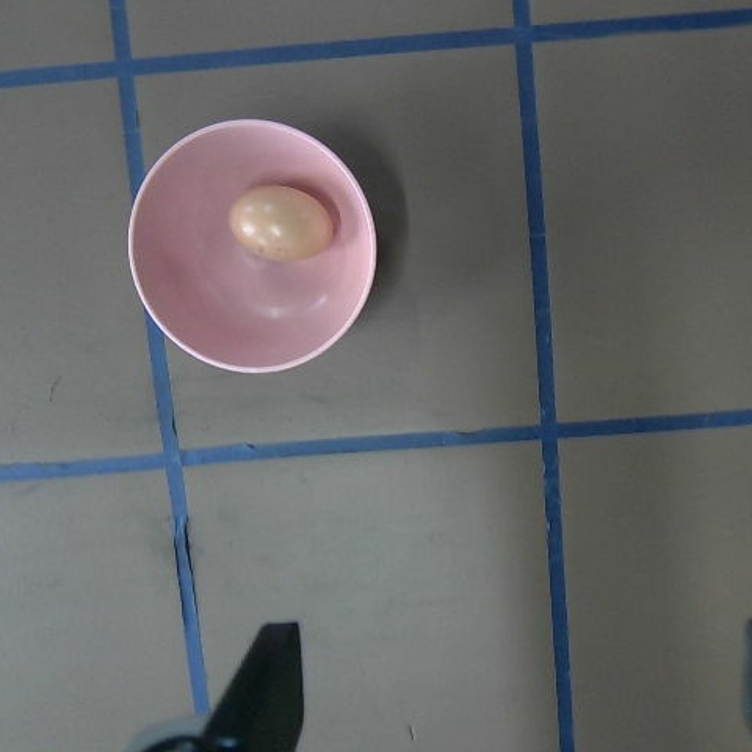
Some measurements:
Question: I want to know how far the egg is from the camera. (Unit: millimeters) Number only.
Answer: 407

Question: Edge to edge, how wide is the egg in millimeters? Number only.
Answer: 58

